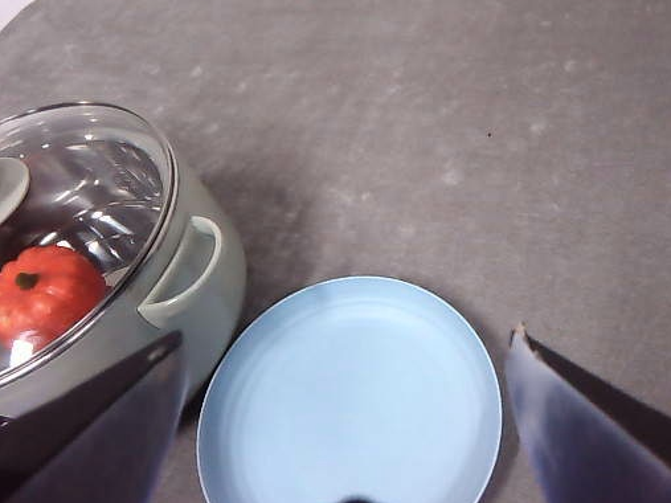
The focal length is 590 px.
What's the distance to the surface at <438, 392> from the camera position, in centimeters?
39.6 centimeters
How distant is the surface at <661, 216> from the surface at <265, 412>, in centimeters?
31.5 centimeters
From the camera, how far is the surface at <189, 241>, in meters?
0.383 meters
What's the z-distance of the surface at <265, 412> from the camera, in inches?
16.7 inches
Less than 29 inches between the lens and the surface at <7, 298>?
Yes
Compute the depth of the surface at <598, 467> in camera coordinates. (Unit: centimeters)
9.4 centimeters
